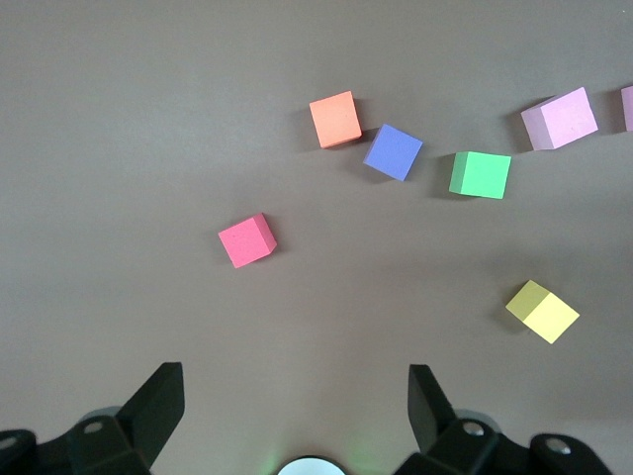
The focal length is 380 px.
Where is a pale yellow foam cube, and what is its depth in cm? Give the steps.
Pixel: (535, 306)
Endpoints: (529, 327), (555, 295)
Apparent size = sqrt((555 - 529)^2 + (327 - 295)^2) = 41 px
Real size: about 6.2 cm
Depth = focal length * real size / apparent size = 380 * 6.2 / 41 = 57.5 cm
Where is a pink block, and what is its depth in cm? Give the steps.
Pixel: (249, 241)
Endpoints: (239, 222), (256, 258)
Apparent size = sqrt((256 - 239)^2 + (258 - 222)^2) = 40 px
Real size: about 5.9 cm
Depth = focal length * real size / apparent size = 380 * 5.9 / 40 = 56.0 cm
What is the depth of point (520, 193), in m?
0.60
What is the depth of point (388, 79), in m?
0.58
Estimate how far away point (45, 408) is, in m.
0.72
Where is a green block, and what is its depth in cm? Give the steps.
Pixel: (480, 173)
Endpoints: (453, 171), (506, 177)
Apparent size = sqrt((506 - 453)^2 + (177 - 171)^2) = 53 px
Real size: about 7.3 cm
Depth = focal length * real size / apparent size = 380 * 7.3 / 53 = 52.3 cm
